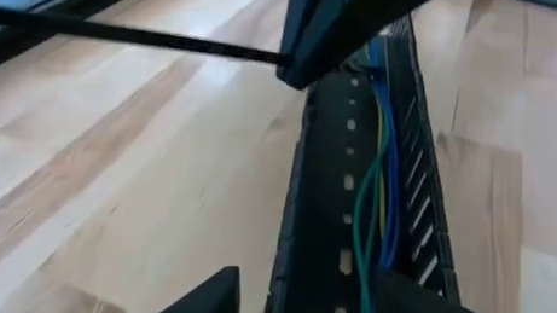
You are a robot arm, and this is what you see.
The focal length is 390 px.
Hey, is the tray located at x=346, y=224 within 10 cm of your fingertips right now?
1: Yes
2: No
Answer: 1
